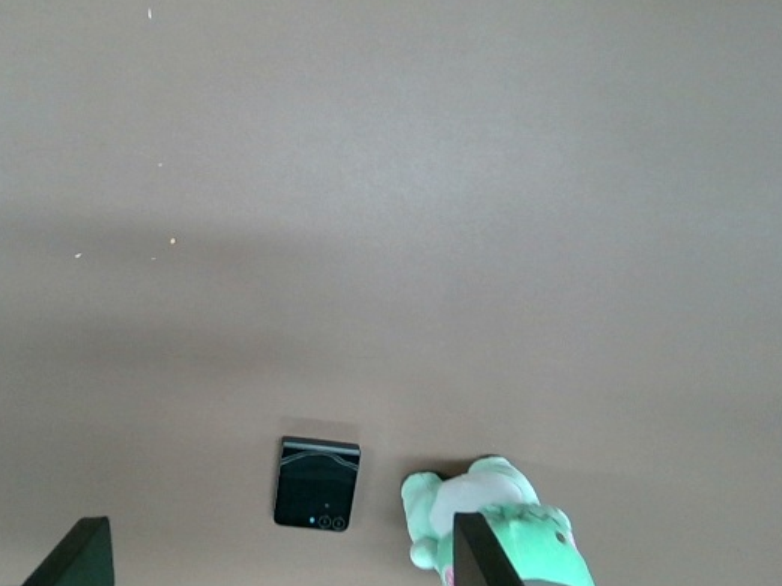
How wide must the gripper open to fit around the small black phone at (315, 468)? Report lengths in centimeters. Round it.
7 centimeters or so.

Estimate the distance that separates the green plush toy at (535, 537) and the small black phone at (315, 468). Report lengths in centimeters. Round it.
Roughly 20 centimeters.

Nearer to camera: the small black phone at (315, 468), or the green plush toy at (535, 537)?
That's the green plush toy.

